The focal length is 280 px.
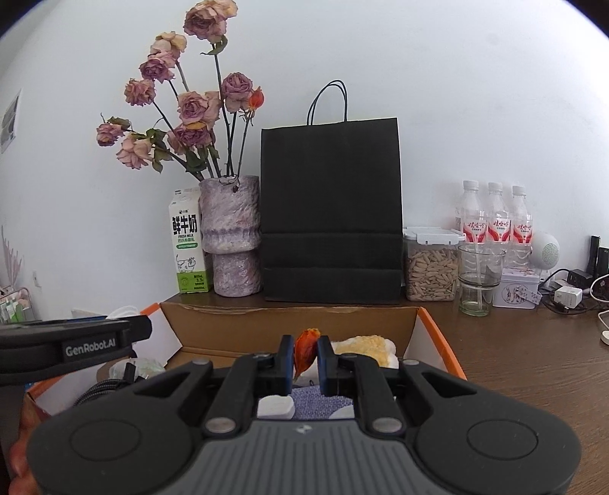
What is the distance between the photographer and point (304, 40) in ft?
1.578

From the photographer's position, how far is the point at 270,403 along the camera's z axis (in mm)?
183

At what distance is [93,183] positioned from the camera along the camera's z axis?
0.716 m

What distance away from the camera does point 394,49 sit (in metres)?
0.449

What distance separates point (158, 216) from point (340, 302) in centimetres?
53.9

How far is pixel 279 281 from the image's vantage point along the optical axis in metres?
0.529

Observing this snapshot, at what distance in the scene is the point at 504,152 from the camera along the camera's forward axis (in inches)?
18.10

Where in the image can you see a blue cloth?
[316, 405]

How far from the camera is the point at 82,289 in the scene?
0.863 meters

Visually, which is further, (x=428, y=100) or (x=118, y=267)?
(x=118, y=267)

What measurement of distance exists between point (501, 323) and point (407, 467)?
44.9 centimetres

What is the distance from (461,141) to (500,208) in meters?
0.162

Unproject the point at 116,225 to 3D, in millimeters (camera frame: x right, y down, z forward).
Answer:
(-589, -154, 734)

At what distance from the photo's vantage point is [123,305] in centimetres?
81.3

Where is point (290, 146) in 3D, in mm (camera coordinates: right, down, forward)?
(-27, -233, 476)

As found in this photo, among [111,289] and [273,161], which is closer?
[273,161]

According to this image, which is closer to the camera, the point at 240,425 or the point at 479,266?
the point at 240,425

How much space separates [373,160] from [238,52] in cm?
45.2
